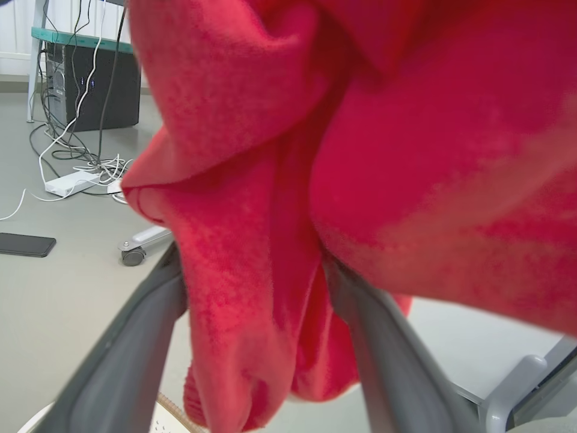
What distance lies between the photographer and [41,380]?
50.2cm

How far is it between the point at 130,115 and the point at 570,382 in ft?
8.01

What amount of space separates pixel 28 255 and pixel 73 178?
19.06 inches

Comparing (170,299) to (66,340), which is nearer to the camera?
(170,299)

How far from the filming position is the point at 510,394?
2.081 feet

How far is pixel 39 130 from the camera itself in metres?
1.48

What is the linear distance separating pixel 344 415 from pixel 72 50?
75.80 inches

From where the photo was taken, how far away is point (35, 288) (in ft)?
2.20

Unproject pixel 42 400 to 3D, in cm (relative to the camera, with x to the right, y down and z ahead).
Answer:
(-44.0, 33.3, 47.7)

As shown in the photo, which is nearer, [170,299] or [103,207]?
[170,299]

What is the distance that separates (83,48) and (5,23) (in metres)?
1.04

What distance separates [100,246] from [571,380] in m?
1.19

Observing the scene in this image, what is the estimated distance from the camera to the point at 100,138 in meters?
1.65

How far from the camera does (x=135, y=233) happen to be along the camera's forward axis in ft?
3.19

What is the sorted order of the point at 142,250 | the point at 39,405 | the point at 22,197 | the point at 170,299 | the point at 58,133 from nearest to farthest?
the point at 170,299
the point at 39,405
the point at 142,250
the point at 22,197
the point at 58,133

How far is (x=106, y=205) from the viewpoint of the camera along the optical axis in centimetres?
106.5

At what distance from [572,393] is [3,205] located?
5.242 ft

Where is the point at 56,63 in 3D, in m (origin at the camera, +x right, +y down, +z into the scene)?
(-1.222, -0.809, 1.409)

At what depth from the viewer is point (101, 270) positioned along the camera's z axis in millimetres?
786

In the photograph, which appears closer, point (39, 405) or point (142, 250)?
point (39, 405)

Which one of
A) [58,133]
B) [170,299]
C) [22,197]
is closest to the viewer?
[170,299]

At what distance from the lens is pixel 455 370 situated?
2.217 feet

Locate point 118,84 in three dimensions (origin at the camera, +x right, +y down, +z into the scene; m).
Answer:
(-1.098, -0.855, 1.792)
